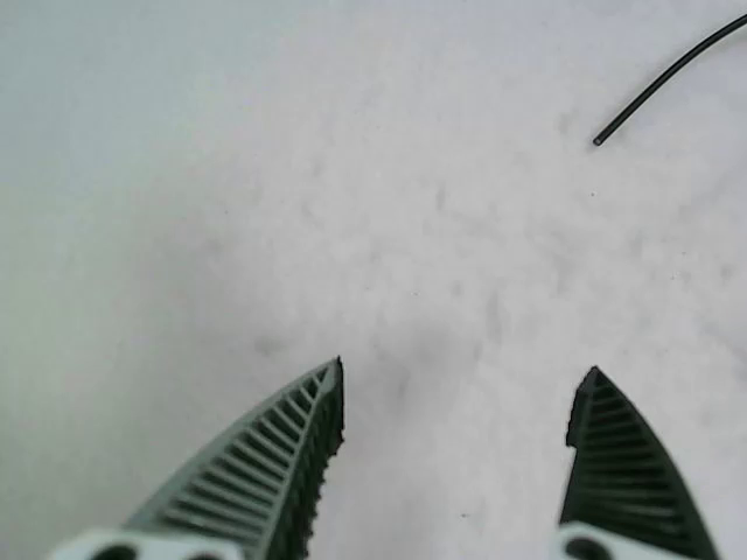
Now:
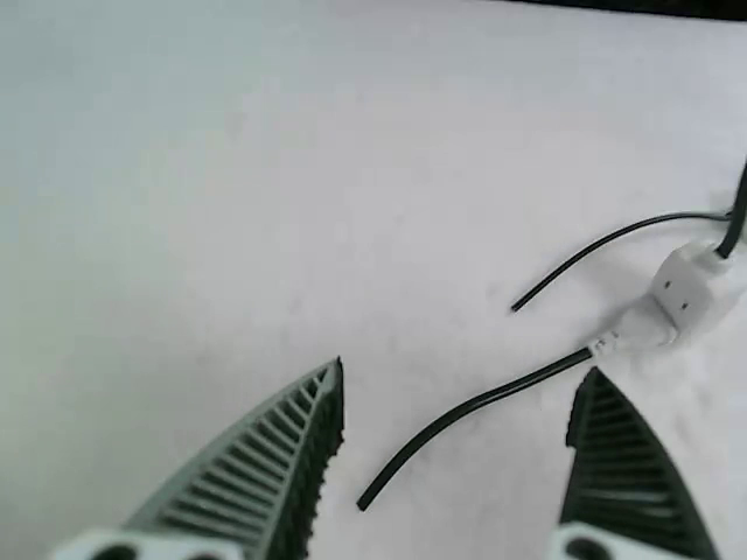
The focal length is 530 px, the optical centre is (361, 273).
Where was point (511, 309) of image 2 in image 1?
[593, 144]
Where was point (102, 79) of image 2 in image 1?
out of view
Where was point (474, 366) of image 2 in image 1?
[547, 221]
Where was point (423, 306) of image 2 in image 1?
[474, 151]
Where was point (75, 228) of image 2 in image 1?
[43, 105]
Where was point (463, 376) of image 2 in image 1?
[533, 234]
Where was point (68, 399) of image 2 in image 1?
[60, 302]
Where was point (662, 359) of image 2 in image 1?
out of view
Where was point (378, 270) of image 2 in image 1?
[413, 112]
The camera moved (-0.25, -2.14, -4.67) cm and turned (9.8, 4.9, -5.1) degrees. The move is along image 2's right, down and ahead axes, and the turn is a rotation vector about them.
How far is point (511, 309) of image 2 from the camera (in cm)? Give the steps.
In image 1: (593, 144)
Lens distortion: small
With the camera's turn undone = (593, 144) rotated by (-9.8, -4.9, 5.1) degrees = (542, 257)
Shift in y = 257 - 309 = -52 px
Pixels from centre = 257 - 273 = -16 px
Depth = (focal length * move down - pixels from centre * move ahead) / shift = (530 * (-2.14) - (-16) * (-4.67)) / (-52) = (-1134.2 - 74.72) / (-52) = -1208.92 / (-52) = 23.2 cm
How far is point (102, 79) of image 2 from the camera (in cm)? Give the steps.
In image 1: out of view, so can't triangulate
Depth by eye ≈ 30.0 cm
